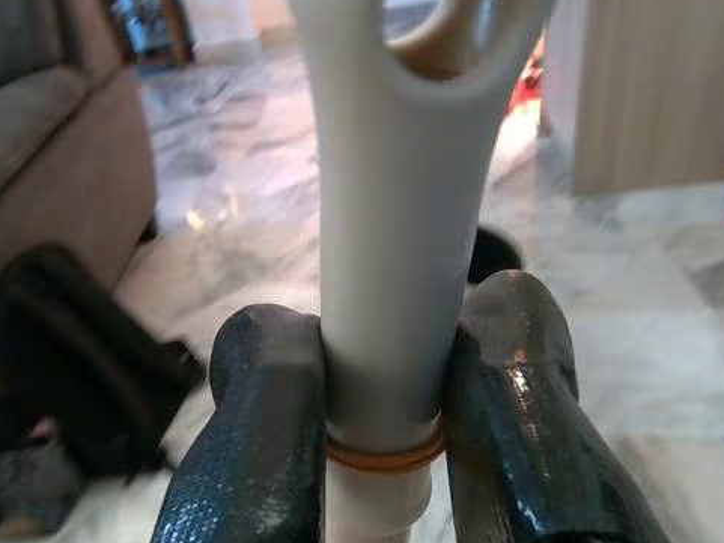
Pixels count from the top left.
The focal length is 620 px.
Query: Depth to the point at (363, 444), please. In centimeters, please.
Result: 9.5 centimetres
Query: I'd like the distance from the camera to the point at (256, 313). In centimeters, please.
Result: 11.5 centimetres
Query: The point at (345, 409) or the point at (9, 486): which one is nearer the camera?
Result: the point at (345, 409)
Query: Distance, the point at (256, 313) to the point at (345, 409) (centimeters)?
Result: 3.1 centimetres
